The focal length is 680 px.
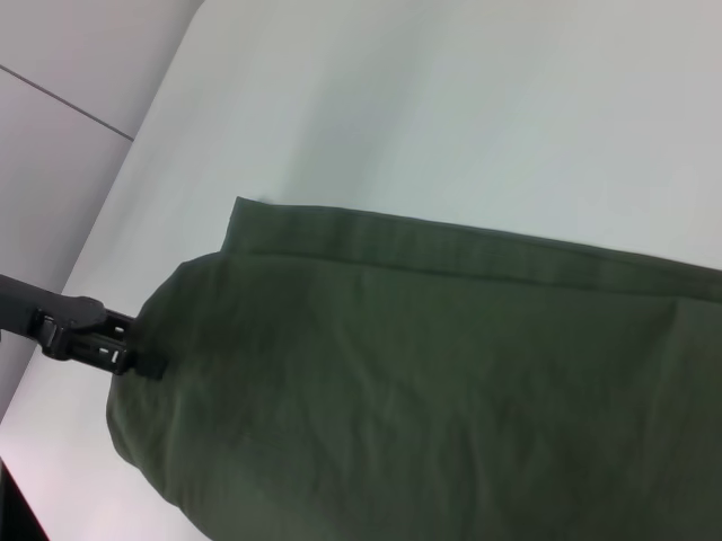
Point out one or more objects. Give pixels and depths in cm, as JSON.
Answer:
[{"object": "shirt", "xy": [429, 382], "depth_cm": 36.3}]

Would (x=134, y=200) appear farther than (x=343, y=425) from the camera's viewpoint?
Yes

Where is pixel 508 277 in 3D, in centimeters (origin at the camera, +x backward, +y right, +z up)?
(-35.6, 7.3, -0.3)

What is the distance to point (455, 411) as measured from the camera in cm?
34.3

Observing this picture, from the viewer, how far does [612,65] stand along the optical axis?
35.7 centimetres

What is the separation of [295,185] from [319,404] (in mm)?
196

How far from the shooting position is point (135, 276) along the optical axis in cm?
68.7

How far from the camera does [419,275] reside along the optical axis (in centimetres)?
40.1

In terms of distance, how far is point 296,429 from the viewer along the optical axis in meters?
0.42

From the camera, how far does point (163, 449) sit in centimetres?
49.0

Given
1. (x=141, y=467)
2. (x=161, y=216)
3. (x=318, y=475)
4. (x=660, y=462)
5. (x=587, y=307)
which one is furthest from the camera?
(x=161, y=216)

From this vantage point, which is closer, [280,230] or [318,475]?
[318,475]

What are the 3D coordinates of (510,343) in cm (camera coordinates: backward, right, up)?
(-33.7, 7.0, -3.5)

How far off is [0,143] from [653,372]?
74.4 cm

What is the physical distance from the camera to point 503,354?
33.8 centimetres

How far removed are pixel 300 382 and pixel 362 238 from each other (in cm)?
10.2

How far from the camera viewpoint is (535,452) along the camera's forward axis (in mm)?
305

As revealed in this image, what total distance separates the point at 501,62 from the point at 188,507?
13.82 inches
